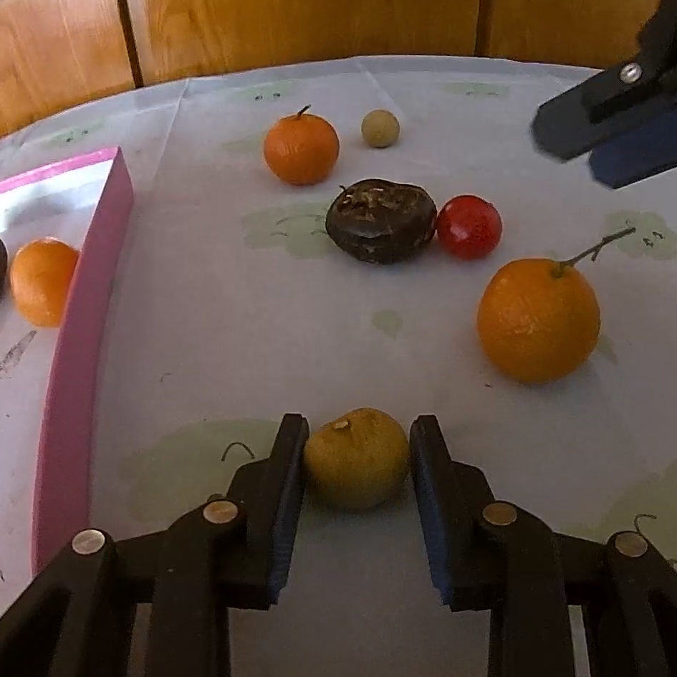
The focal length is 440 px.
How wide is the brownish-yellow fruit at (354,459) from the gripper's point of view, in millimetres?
approx. 26mm
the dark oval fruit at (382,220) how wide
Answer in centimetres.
approx. 4.4cm
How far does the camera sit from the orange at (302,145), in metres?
approx. 0.207m
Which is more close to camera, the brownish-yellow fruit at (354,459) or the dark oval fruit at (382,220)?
the brownish-yellow fruit
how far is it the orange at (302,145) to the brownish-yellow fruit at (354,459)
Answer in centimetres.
approx. 16.3cm
